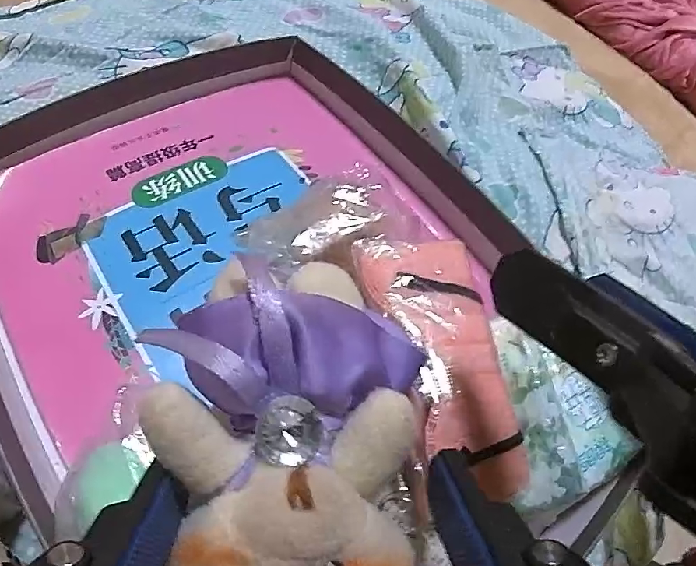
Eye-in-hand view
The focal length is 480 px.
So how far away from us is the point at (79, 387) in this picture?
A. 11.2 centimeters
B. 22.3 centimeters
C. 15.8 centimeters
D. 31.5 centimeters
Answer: C. 15.8 centimeters
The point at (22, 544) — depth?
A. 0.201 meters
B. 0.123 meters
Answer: B. 0.123 meters
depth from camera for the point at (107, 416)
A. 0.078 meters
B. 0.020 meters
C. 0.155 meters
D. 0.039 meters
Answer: C. 0.155 meters
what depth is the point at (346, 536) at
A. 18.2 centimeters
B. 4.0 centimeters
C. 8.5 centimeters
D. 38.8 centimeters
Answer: C. 8.5 centimeters
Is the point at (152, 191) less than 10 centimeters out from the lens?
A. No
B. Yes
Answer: A. No
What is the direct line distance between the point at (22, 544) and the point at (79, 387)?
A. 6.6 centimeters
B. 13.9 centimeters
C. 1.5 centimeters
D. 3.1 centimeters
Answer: A. 6.6 centimeters
